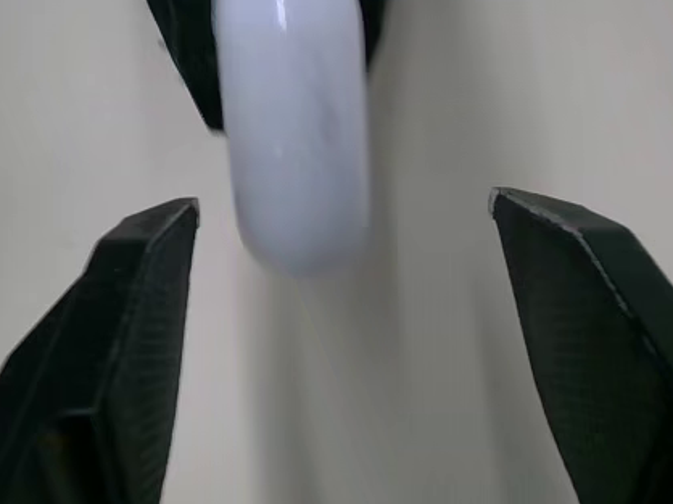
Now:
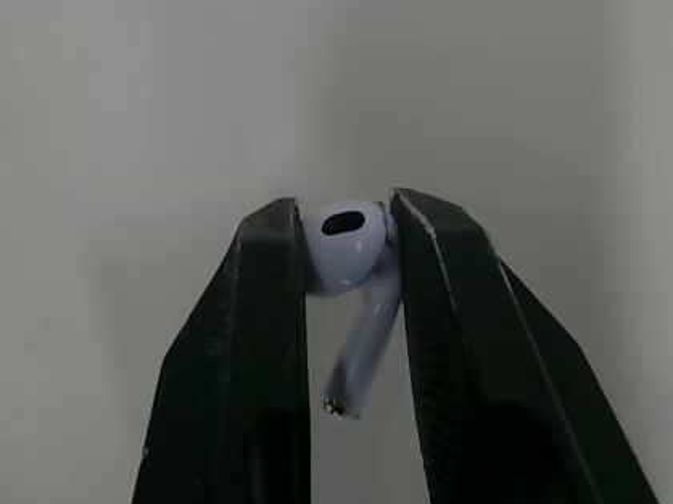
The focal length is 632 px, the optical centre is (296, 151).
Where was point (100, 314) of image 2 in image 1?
out of view
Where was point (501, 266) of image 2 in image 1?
on the gripper
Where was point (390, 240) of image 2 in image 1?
on the gripper
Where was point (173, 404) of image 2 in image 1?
on the gripper
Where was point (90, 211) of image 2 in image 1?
out of view
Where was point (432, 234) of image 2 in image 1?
on the gripper
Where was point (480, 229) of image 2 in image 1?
on the gripper
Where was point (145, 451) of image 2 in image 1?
on the gripper
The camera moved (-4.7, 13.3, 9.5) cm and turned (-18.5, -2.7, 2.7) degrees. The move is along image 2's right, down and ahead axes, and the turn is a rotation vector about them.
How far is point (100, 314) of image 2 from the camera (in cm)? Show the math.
Same point in image 1: out of view, so can't triangulate
Estimated depth ≈ 11.0 cm
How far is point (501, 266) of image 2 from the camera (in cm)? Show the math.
Same point in image 1: it moves with the camera, so can't triangulate
Estimated depth ≈ 7.5 cm
